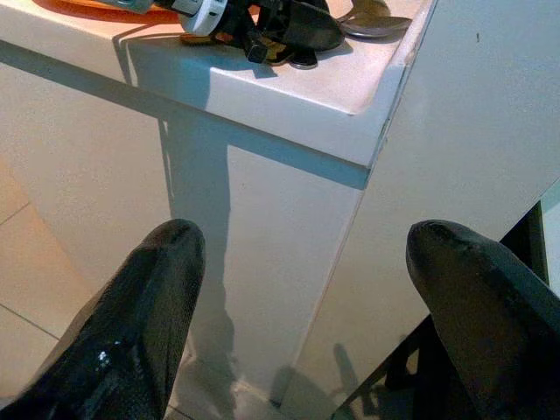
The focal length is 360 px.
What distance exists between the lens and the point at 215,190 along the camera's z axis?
0.337 meters

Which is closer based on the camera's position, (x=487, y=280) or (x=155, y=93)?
(x=487, y=280)

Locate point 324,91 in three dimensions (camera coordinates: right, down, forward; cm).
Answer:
(2.8, -7.2, 22.2)

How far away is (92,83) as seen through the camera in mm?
322

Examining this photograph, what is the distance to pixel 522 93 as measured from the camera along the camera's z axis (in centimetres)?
15.6

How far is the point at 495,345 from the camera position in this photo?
0.068m

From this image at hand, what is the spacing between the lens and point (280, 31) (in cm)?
22.8

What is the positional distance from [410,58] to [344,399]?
49.6 centimetres

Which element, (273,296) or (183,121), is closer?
(183,121)

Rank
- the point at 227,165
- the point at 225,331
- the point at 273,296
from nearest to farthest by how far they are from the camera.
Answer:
1. the point at 227,165
2. the point at 273,296
3. the point at 225,331

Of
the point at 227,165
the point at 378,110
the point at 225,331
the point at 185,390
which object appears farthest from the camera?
the point at 185,390

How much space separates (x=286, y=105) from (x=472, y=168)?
115 mm

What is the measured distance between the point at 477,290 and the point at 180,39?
0.261 metres

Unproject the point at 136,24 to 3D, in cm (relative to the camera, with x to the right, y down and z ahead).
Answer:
(-11.2, -14.3, 27.8)

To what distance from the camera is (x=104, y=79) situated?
309mm

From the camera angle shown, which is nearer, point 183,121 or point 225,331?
point 183,121

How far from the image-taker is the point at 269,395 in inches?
29.31

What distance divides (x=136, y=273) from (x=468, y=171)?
0.601 ft

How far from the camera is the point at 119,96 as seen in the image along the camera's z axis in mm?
314

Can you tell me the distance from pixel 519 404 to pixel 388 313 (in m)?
0.265

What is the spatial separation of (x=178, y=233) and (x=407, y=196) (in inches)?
6.79

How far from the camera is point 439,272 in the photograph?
0.088 m

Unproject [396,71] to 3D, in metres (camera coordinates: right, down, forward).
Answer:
(0.060, -0.069, 0.180)
